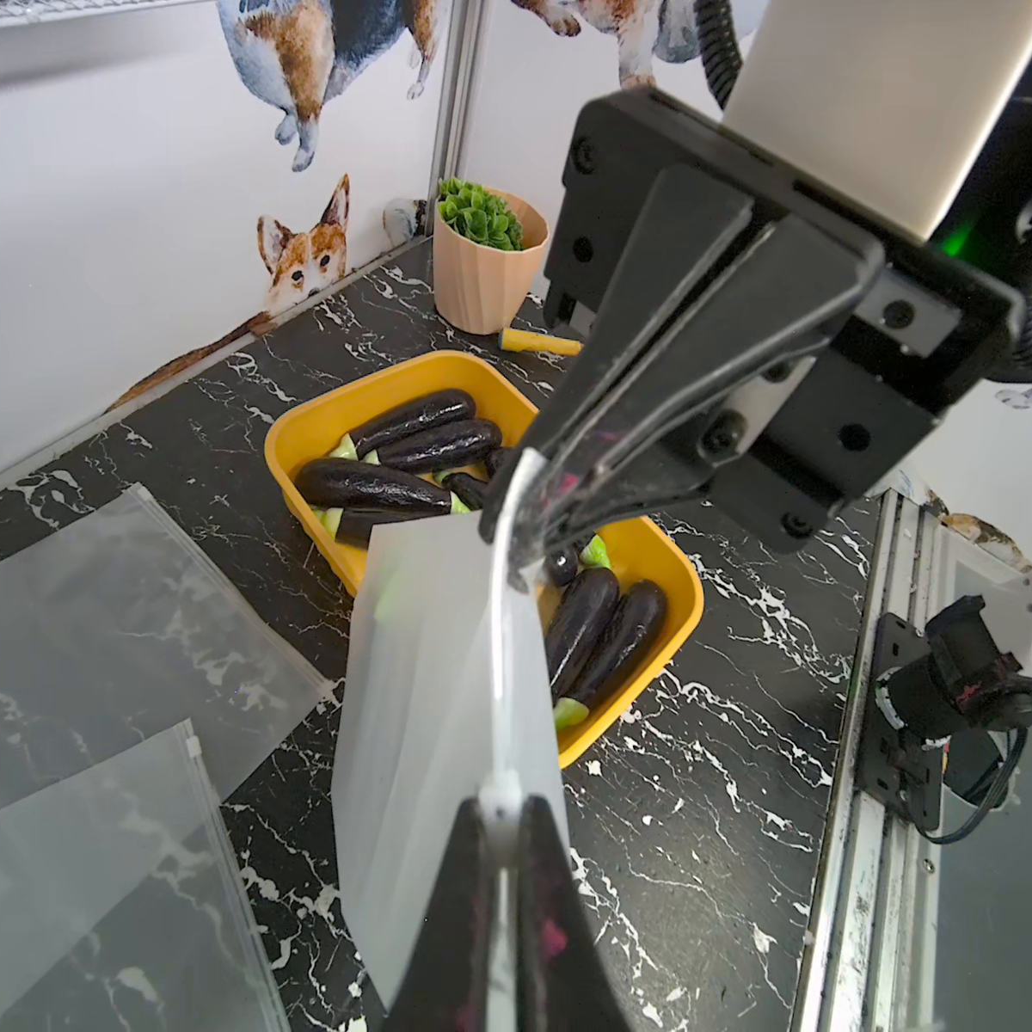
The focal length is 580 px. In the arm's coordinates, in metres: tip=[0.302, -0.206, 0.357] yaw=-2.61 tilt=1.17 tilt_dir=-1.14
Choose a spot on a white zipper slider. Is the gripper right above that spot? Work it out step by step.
White zipper slider: at (501, 799)
Going straight down, the gripper lands at: (379, 958)
Error right in the image ≈ -0.005 m, ignoring height (the point only appears right of the landing spot because of the viewpoint)
Error up in the image ≈ -0.001 m
Image right, in the arm's axes = (cos(yaw), sin(yaw)) = (cos(-2.61), sin(-2.61)) = (-0.862, -0.507)
Image up, in the arm's axes = (-sin(yaw), cos(yaw)) = (0.507, -0.862)
Move = error right * image right + error up * image up = -0.005 * (-0.862, -0.507) + (-0.001) * (0.507, -0.862) = (0.004, 0.003) m
New position = tip + move = (0.302, -0.206) + (0.004, 0.003) = (0.306, -0.203) m
Length of the move = sqrt(0.004^2 + 0.003^2) = 0.005 m
Lined up (within 0.02 m)? 0.005 < 0.02, so yes
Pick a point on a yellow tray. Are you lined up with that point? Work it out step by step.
Yellow tray: at (681, 616)
Going straight down, the gripper lands at: (379, 958)
Error right in the image ≈ 0.222 m
Error up in the image ≈ 0.219 m
Image right, in the arm's axes = (cos(yaw), sin(yaw)) = (cos(-2.61), sin(-2.61)) = (-0.862, -0.507)
Image up, in the arm's axes = (-sin(yaw), cos(yaw)) = (0.507, -0.862)
Move = error right * image right + error up * image up = 0.222 * (-0.862, -0.507) + 0.219 * (0.507, -0.862) = (-0.080, -0.301) m
New position = tip + move = (0.302, -0.206) + (-0.080, -0.301) = (0.222, -0.507) m
Length of the move = sqrt((-0.080)^2 + (-0.301)^2) = 0.311 m
Lined up (within 0.02 m)? 0.311 >= 0.02, so no
